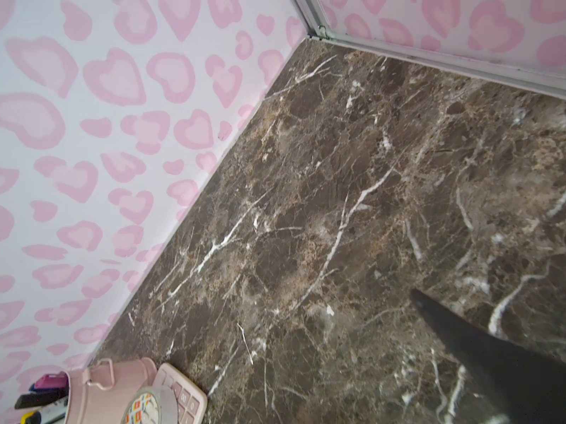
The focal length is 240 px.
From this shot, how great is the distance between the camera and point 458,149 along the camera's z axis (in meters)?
0.257

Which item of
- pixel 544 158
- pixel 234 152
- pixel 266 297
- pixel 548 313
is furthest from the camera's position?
pixel 234 152

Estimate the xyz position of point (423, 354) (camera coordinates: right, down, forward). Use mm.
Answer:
(131, 123, 214)

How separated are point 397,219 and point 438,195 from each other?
1.93 inches

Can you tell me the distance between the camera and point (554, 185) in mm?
201

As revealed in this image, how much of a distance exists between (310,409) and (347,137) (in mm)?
321

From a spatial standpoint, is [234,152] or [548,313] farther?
[234,152]

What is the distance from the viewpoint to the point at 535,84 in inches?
9.52

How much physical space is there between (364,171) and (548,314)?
0.211 m

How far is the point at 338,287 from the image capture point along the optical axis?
28.0 centimetres

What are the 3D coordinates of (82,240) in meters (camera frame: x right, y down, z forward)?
(-0.380, 0.050, 0.476)

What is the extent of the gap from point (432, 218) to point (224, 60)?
44.0 cm

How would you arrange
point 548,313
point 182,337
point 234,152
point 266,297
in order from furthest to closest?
1. point 234,152
2. point 182,337
3. point 266,297
4. point 548,313

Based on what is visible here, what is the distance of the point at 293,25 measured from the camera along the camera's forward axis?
48.5 cm

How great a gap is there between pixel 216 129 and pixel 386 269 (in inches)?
16.48

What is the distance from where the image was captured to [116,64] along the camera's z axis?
386mm

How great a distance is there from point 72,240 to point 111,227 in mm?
63

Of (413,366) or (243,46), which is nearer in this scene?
(413,366)

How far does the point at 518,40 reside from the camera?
24.7 centimetres

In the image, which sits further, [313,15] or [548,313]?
[313,15]

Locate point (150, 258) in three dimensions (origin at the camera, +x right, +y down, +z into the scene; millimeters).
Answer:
(-299, 99, 560)

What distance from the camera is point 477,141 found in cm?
24.9

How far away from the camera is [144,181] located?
48.6 cm
